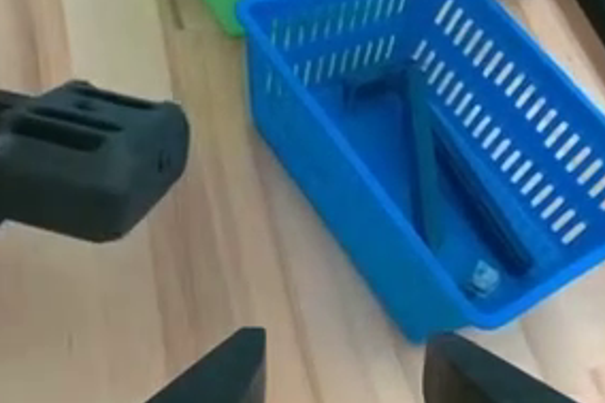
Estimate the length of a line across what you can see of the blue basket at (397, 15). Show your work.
Physical size: about 11.4 cm
Edges: (317, 208), (539, 50)
Size in pixels = sqrt((539 - 317)^2 + (208 - 50)^2) = 272 px
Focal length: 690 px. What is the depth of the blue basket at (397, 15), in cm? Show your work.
Distance from the camera = focal length * physical size / size in pixels = 690 * 11.4 / 272 = 28.9 cm
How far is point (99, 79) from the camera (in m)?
0.298
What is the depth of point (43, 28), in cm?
30.6
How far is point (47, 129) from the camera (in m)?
0.163
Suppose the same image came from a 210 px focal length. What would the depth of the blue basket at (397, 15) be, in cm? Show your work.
Distance from the camera = focal length * physical size / size in pixels = 210 * 11.4 / 272 = 8.8 cm
